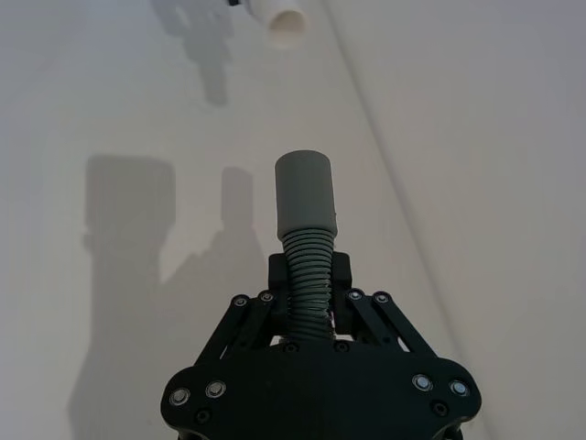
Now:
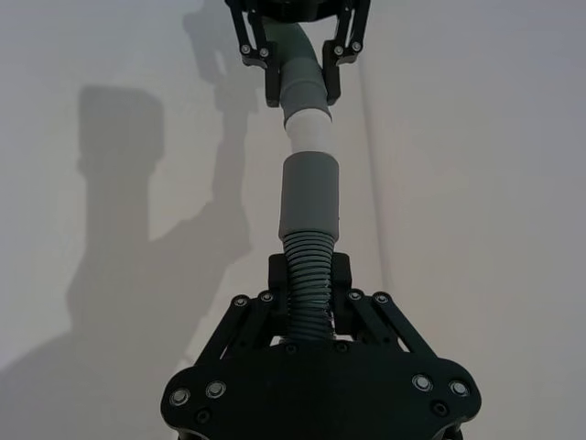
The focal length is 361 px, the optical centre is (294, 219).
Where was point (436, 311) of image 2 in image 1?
[456, 230]
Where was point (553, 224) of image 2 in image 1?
[550, 102]
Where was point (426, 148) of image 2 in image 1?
[404, 73]
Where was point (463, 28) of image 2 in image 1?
out of view
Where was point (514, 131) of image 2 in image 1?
[486, 25]
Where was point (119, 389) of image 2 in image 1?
[146, 337]
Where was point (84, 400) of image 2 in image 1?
[113, 350]
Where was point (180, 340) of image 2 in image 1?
[198, 282]
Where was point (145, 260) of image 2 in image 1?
[143, 207]
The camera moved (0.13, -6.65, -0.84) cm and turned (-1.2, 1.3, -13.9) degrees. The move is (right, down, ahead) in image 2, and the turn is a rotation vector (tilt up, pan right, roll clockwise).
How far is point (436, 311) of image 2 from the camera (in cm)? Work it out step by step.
In image 1: (456, 230)
Lens distortion: small
Without the rotation = (456, 230) rotated by (1.2, -1.3, 13.9) degrees = (440, 260)
Shift in y = 260 - 311 = -51 px
Pixels from centre = 260 - 219 = 41 px
Depth = (focal length * move down - pixels from centre * move ahead) / shift = (361 * (-6.65) - 41 * (-0.84)) / (-51) = (-2400.65 - (-34.44)) / (-51) = -2366.21 / (-51) = 46.4 cm
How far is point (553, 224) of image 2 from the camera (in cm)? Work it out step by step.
In image 1: (550, 102)
Lens distortion: small
Without the rotation = (550, 102) rotated by (1.2, -1.3, 13.9) degrees = (560, 159)
Shift in y = 159 - 224 = -65 px
Pixels from centre = 159 - 219 = -60 px
Depth = (focal length * move down - pixels from centre * move ahead) / shift = (361 * (-6.65) - (-60) * (-0.84)) / (-65) = (-2400.65 - 50.4) / (-65) = -2451.05 / (-65) = 37.7 cm
